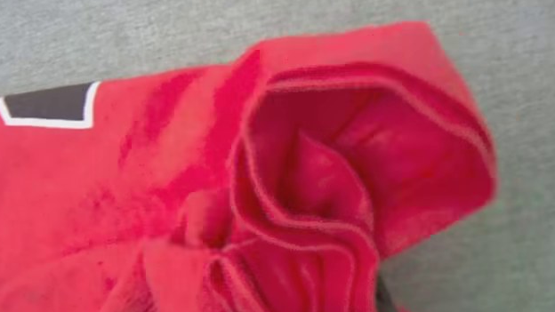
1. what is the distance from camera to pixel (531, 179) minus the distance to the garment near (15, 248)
roughly -3.7 cm
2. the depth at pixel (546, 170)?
roughly 11.9 cm
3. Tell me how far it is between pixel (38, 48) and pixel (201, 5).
roughly 6.6 cm
